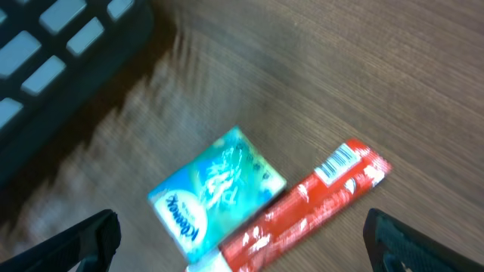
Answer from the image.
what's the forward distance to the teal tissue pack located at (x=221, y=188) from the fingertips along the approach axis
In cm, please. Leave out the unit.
5
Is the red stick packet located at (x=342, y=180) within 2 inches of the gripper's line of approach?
no
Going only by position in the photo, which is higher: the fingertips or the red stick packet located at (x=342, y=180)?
the red stick packet located at (x=342, y=180)
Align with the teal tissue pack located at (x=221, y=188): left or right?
left
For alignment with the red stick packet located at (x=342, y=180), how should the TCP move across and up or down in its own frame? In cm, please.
7 to the right; 3 down
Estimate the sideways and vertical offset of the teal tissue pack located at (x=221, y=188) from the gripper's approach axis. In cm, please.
1 to the left; 2 down
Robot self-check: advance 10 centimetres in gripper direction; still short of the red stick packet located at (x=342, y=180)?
no
